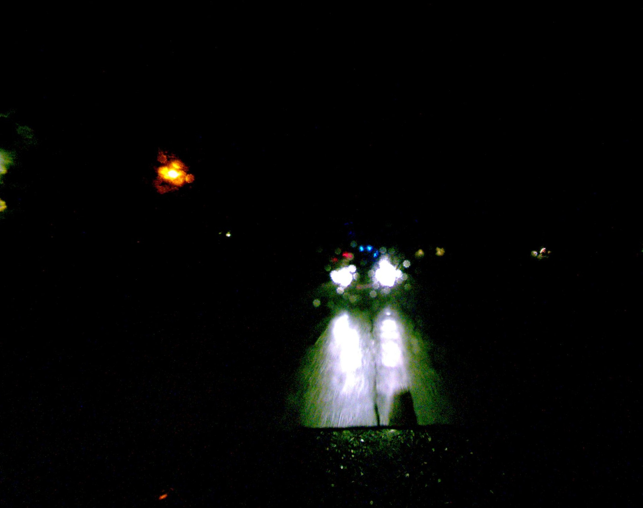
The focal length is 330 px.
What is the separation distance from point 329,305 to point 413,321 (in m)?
4.06

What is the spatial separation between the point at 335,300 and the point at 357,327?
4.90 meters

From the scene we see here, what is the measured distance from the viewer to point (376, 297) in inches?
502

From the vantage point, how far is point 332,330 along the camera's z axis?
7.68m

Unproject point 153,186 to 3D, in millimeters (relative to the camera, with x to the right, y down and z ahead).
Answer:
(-26498, -10747, 59518)

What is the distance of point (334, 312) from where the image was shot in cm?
996

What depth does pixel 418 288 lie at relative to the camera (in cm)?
1499

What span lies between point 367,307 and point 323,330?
11.6ft

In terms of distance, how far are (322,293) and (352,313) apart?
14.2 ft

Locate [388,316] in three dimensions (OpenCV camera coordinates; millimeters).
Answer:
(1850, 1700, 8678)

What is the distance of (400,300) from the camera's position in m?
11.3

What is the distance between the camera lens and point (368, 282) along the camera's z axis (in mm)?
11084

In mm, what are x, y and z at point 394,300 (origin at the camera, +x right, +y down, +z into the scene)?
(2679, 1695, 11603)

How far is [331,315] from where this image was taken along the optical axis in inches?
379

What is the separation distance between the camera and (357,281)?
36.5ft

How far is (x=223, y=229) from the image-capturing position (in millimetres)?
27063

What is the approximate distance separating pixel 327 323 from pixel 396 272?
2177 cm
